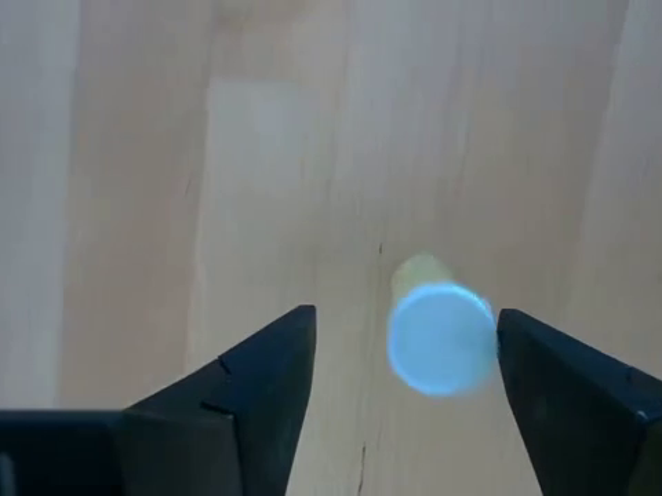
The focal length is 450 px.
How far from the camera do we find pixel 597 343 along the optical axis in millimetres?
161

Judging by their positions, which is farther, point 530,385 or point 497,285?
point 497,285

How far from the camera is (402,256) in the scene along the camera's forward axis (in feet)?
0.537

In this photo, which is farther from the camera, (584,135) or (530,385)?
(584,135)

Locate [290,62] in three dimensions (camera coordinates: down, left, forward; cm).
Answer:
(-6.5, 1.4, 15.9)

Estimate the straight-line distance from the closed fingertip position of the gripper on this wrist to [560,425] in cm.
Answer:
4.1

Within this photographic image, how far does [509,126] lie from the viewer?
0.505ft

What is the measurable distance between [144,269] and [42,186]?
0.156ft

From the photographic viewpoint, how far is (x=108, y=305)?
6.95 inches

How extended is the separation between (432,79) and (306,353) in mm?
109

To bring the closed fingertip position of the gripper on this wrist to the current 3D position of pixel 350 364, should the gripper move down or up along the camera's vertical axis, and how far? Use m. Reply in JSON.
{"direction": "down", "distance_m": 0.025}

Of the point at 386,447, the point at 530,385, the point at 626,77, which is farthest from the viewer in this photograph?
the point at 386,447

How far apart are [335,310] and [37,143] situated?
0.409ft

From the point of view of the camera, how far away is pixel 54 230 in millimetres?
175

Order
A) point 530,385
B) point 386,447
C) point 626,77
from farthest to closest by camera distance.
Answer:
point 386,447, point 626,77, point 530,385

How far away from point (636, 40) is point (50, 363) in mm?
248

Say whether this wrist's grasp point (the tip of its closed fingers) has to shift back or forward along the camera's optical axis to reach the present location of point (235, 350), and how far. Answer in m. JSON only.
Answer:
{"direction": "back", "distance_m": 0.028}

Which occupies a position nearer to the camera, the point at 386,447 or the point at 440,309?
the point at 440,309

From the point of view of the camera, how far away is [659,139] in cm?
14.9

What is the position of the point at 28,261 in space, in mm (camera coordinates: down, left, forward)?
(5, 114, 177)

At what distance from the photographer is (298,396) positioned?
0.295 ft

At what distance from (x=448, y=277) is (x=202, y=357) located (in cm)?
9.9

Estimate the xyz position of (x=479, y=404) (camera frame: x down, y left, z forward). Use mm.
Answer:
(61, -58, 168)

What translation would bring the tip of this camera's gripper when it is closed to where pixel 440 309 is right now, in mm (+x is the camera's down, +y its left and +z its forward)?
(-6, -6, -6)

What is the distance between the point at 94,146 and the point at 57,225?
33 mm

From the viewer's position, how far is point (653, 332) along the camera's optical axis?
0.518 ft

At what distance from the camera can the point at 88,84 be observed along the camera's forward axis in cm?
16.7
